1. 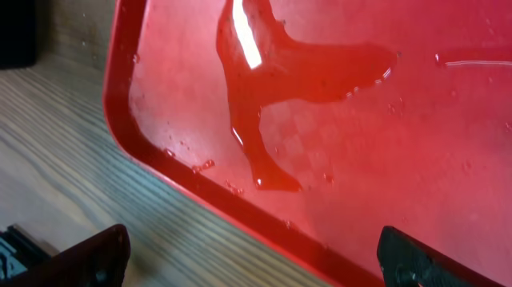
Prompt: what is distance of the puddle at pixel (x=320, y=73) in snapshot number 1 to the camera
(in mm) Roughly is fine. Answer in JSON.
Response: {"result_mm": 160}

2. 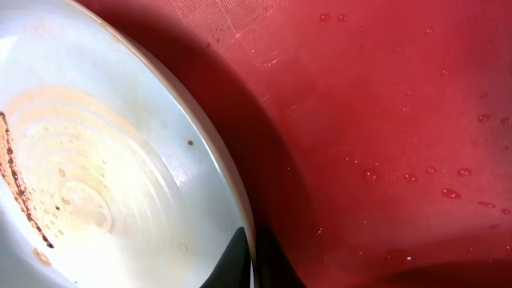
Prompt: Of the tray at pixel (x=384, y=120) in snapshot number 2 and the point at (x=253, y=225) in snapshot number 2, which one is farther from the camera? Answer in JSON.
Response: {"result": "point at (x=253, y=225) in snapshot number 2"}

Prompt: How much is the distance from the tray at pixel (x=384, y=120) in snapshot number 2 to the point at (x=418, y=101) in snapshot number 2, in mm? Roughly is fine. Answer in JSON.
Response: {"result_mm": 9}

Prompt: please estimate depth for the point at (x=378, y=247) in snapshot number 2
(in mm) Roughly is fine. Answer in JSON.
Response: {"result_mm": 80}

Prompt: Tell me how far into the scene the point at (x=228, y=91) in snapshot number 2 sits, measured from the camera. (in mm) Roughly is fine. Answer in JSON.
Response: {"result_mm": 79}

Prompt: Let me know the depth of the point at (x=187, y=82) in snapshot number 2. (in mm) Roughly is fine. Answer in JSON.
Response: {"result_mm": 83}

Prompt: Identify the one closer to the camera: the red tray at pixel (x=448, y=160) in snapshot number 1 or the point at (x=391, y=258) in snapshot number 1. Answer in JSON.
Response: {"result": "point at (x=391, y=258) in snapshot number 1"}

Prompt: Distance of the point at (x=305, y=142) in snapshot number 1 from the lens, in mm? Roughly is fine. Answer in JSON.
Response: {"result_mm": 172}

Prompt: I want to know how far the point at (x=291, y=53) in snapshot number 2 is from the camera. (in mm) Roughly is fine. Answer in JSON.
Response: {"result_mm": 69}

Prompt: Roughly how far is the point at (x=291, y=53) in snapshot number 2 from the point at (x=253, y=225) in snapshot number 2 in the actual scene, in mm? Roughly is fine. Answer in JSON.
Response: {"result_mm": 58}

